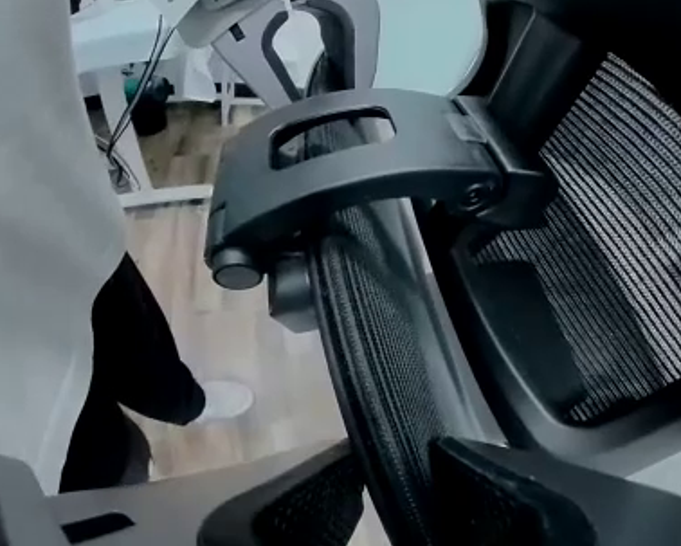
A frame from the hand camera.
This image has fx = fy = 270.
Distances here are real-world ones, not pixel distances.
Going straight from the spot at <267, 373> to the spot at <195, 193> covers 30.6 inches.
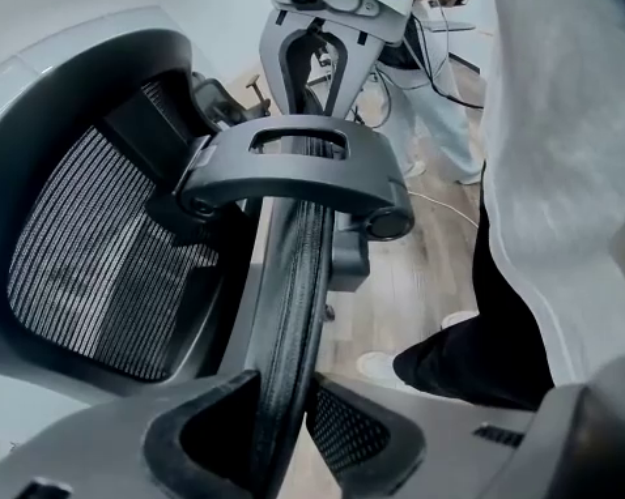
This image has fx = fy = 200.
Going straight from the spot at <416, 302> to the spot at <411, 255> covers 9.1 inches.
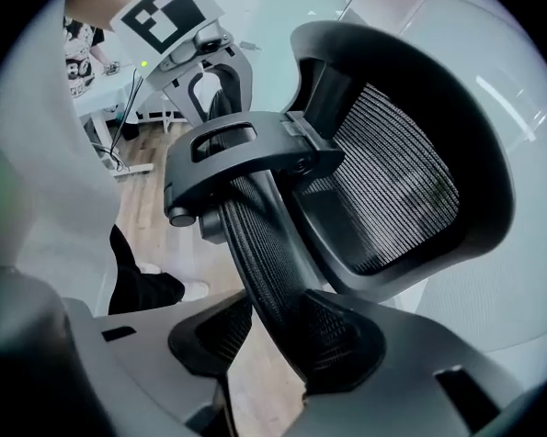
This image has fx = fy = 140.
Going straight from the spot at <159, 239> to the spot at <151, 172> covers 23.1 inches.
